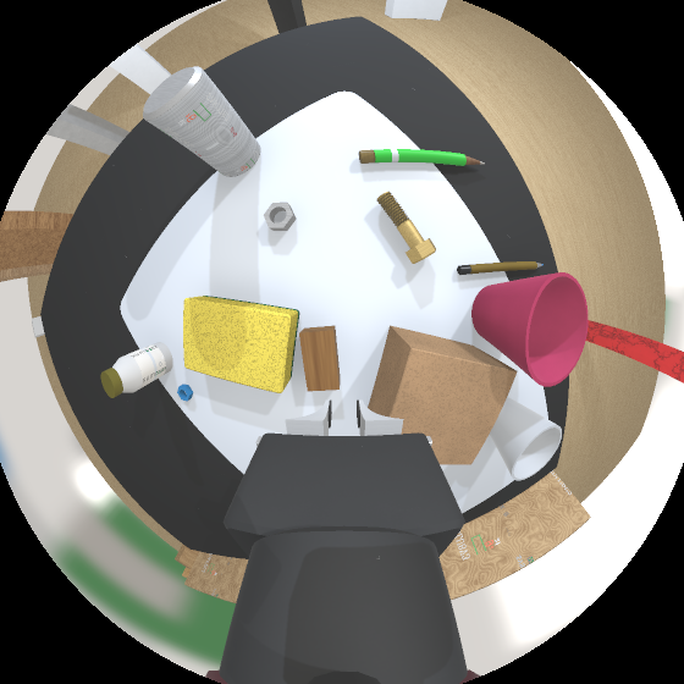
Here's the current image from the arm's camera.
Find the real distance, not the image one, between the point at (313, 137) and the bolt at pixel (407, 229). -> ~14.6 cm
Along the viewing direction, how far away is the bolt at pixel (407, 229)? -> Approximately 17.4 cm.
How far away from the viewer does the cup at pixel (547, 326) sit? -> About 15.4 cm from the camera.
